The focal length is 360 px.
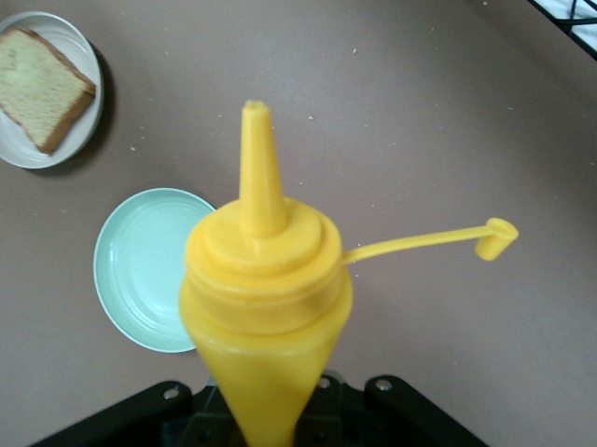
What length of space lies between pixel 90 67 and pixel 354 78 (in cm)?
33.4

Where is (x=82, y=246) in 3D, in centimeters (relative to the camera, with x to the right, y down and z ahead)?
(-29.6, 2.9, 48.5)

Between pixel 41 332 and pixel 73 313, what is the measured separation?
0.062 metres

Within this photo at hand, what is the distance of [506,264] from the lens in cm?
37.9

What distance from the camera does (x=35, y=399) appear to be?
0.511 m

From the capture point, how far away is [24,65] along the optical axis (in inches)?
18.38

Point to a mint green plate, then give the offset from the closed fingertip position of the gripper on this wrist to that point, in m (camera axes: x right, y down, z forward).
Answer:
[140,270], offset (-0.195, -0.001, 0.297)

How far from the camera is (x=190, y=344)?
17.01 inches

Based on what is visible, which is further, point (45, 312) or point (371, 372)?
point (45, 312)

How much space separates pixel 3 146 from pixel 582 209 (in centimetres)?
70.3

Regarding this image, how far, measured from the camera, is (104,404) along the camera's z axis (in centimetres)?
48.8

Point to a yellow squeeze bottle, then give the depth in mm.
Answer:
[265, 279], 90 mm

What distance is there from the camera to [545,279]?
372 millimetres

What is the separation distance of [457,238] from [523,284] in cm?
8.6

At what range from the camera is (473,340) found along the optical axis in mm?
388

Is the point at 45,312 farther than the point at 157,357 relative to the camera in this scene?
Yes

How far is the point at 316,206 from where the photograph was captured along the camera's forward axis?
41.8 cm

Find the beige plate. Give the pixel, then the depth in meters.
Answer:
[28, 154], 0.480 meters

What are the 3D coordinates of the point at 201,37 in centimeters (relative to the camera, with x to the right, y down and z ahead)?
(-12.1, -23.0, 44.0)

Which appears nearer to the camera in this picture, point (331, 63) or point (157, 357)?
point (331, 63)
